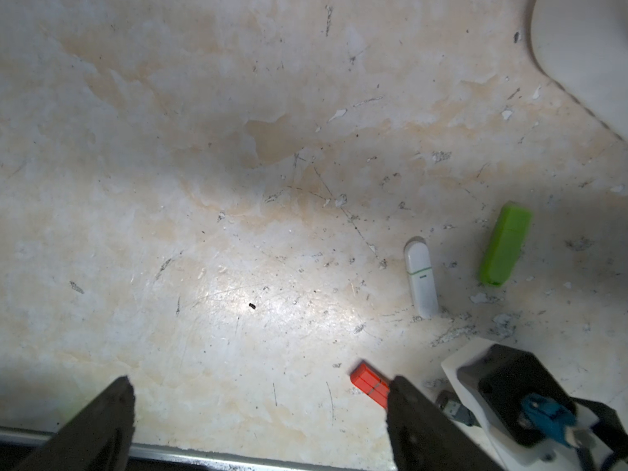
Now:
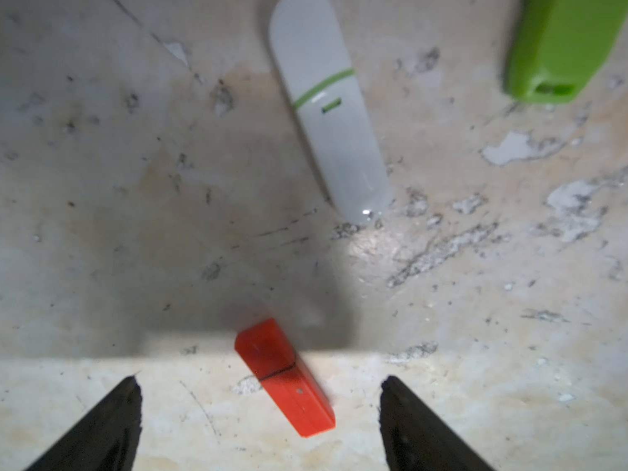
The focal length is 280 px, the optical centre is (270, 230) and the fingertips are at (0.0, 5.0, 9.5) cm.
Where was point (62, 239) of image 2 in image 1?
[305, 305]
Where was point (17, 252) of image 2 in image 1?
[283, 307]
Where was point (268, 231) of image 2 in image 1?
[387, 314]
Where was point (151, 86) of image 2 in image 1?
[360, 257]
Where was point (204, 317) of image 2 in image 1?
[349, 349]
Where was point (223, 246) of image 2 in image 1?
[367, 318]
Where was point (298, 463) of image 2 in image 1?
[369, 446]
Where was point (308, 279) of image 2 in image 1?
[397, 338]
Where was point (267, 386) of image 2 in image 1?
[366, 392]
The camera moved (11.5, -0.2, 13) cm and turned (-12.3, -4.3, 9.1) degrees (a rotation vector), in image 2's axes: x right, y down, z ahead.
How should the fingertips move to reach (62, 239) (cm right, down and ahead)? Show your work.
Same point in image 1: (305, 305)
Lens distortion: small
Without the rotation = (305, 305) rotated by (12.3, 4.3, -9.1) degrees = (332, 236)
Shift in x = 332 − 62 = 270 px
Pixels from centre = 332 − 270 = 62 px
Depth = (focal length × move right − pixels from centre × move ahead) / shift = (280 × 11.5 − 62 × 13) / 270 = (3220 − 806) / 270 = 2414 / 270 = 8.9 cm
Right of the camera = (x − centre x) × depth / focal length = (62 − 270) × 8.9 / 280 = -6.6 cm
Down from the camera = (y − centre y) × depth / focal length = (239 − 230) × 8.9 / 280 = 0.3 cm
Offset = (right, down, depth) − fingertips = (-6.6, 0.3, 8.9) − (0.0, 5.0, 9.5) = (-6.6, -4.7, -0.6) cm
Between the fingers? no
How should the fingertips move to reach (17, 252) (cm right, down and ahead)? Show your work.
Same point in image 1: (283, 307)
Lens distortion: small
Without the rotation = (283, 307) rotated by (12.3, 4.3, -9.1) degrees = (310, 241)
Shift in x = 310 − 17 = 293 px
Pixels from centre = 310 − 270 = 40 px
Depth = (focal length × move right − pixels from centre × move ahead) / shift = (280 × 11.5 − 40 × 13) / 293 = (3220 − 520) / 293 = 2700 / 293 = 9.2 cm
Right of the camera = (x − centre x) × depth / focal length = (17 − 270) × 9.2 / 280 = -8.3 cm
Down from the camera = (y − centre y) × depth / focal length = (252 − 230) × 9.2 / 280 = 0.7 cm
Offset = (right, down, depth) − fingertips = (-8.3, 0.7, 9.2) − (0.0, 5.0, 9.5) = (-8.3, -4.3, -0.3) cm
Between the fingers? no
